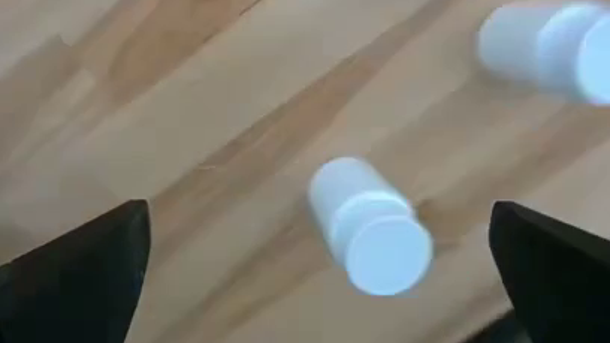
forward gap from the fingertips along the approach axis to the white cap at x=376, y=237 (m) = 0.075
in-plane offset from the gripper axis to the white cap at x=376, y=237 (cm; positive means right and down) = (2.9, 5.0)
